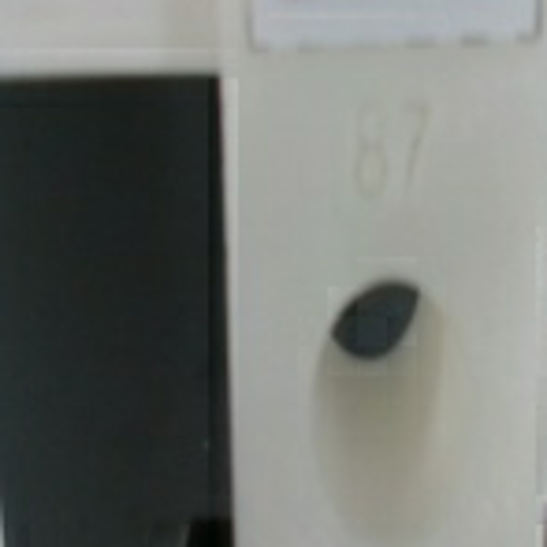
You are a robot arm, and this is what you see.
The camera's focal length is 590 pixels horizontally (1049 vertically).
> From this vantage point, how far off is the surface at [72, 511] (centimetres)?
roughly 18.6 centimeters
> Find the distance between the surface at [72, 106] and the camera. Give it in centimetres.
roughly 16.8 centimeters
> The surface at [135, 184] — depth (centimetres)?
roughly 17.0 centimeters
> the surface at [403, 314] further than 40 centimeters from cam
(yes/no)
no
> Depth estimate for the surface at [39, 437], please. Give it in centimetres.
roughly 18.2 centimeters
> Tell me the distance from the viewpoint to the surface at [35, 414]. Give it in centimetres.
roughly 18.1 centimeters
